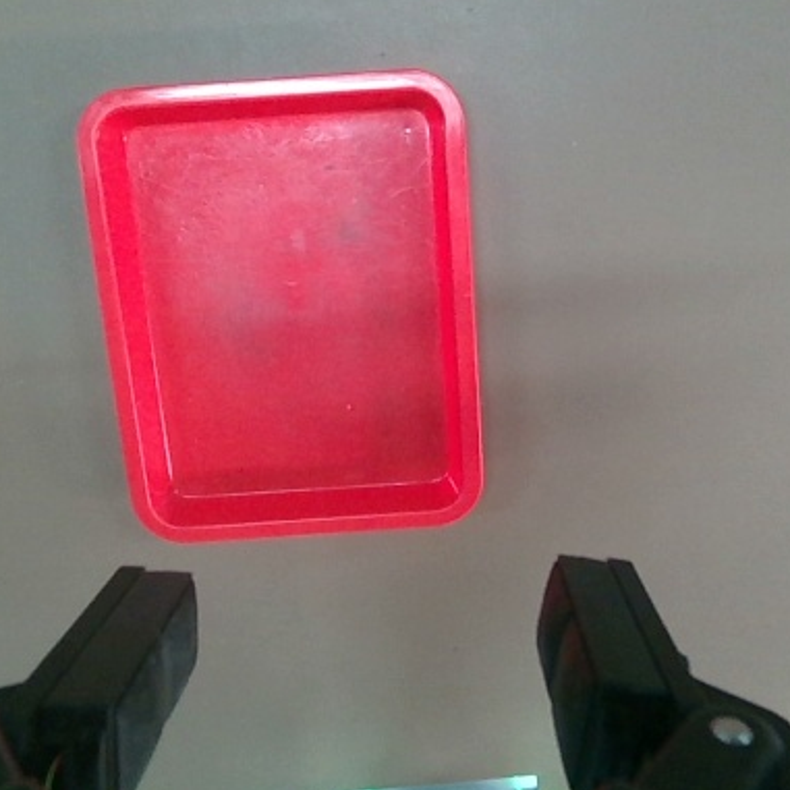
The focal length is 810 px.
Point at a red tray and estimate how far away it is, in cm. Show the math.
Pixel: (280, 222)
Opposite edges: (268, 81), (297, 530)
Size in pixels = sqrt((297 - 268)^2 + (530 - 81)^2) = 450 px
Physical size ≈ 32.9 cm
Distance = focal length * physical size / size in pixels = 810 * 32.9 / 450 = 59.2 cm
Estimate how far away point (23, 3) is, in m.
0.551
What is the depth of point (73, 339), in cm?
60.4
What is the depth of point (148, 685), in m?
0.190
